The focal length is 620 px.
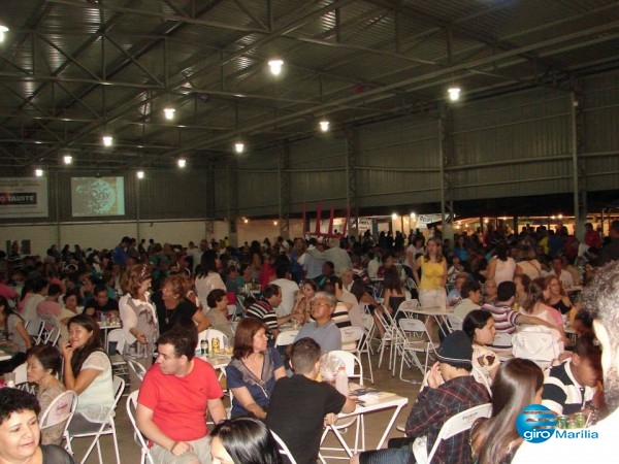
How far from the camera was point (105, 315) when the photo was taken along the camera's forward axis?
7.97 metres

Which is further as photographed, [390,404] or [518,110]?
[518,110]

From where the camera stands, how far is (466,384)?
3.34m

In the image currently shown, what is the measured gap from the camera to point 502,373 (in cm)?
272

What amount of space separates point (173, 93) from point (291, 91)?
2.94m

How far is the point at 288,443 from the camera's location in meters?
3.16

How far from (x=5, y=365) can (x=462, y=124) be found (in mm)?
13535

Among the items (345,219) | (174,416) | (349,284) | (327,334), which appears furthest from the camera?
(345,219)

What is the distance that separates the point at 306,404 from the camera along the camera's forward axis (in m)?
3.27

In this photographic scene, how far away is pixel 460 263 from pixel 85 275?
20.5ft

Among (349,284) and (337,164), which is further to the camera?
(337,164)

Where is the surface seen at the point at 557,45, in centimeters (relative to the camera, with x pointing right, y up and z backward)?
(499, 375, -1252)

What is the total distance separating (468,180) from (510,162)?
4.38ft

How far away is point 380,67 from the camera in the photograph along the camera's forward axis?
14.0 metres

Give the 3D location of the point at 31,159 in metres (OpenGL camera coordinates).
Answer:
(-9.95, 2.60, -22.27)

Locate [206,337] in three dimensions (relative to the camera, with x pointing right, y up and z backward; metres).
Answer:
(-0.98, -1.01, -5.95)

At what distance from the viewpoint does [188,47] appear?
12.6m

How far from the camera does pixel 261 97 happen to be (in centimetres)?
1316

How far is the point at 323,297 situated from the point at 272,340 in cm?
154

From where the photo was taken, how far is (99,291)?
320 inches

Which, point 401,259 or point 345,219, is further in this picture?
point 345,219

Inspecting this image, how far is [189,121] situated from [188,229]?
28.5 feet

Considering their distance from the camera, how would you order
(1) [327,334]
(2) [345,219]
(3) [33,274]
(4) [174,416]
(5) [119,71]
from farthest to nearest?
(2) [345,219] → (5) [119,71] → (3) [33,274] → (1) [327,334] → (4) [174,416]
